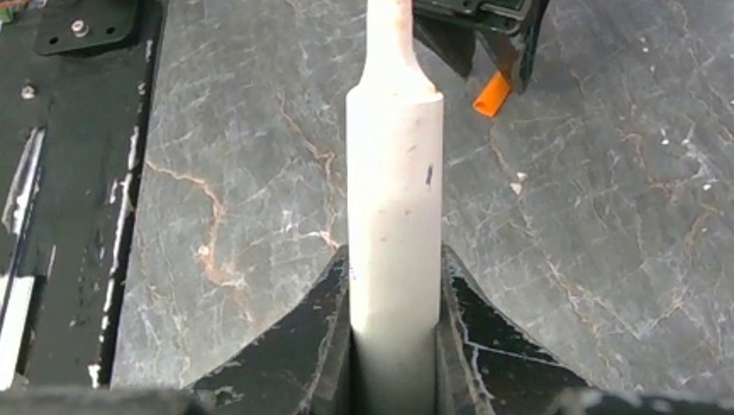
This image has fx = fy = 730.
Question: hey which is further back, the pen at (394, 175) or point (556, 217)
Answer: Point (556, 217)

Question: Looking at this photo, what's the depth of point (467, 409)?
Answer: About 0.072 meters

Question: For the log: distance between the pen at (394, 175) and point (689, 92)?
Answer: About 0.328 meters

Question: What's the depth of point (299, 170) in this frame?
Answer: About 0.402 meters

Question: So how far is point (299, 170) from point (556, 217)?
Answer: About 0.140 meters

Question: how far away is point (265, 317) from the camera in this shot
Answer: About 0.364 meters

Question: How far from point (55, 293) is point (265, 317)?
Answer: About 0.121 meters

